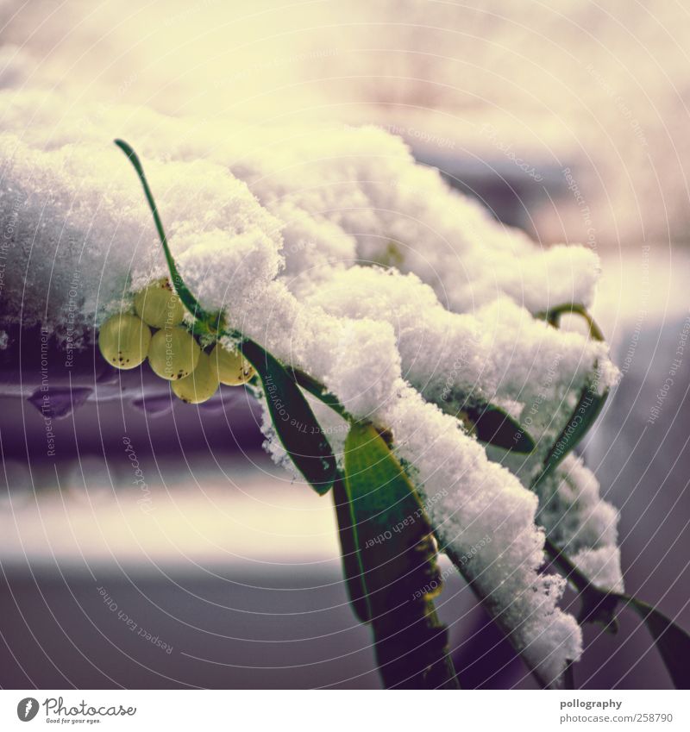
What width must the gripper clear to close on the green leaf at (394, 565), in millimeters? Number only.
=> 12
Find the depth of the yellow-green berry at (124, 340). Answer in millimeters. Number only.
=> 137
